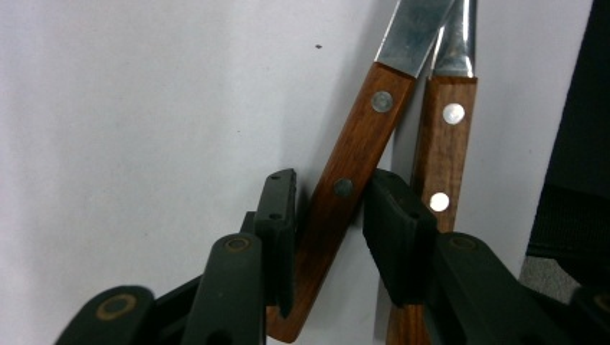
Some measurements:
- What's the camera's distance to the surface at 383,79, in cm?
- 9 cm
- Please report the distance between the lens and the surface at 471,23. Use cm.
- 9 cm
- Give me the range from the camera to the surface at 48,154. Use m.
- 0.11 m
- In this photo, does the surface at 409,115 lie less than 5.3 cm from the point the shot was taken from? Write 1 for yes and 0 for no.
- 0
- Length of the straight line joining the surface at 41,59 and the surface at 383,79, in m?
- 0.11 m
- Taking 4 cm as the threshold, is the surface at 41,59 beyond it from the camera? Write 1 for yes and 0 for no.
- 1
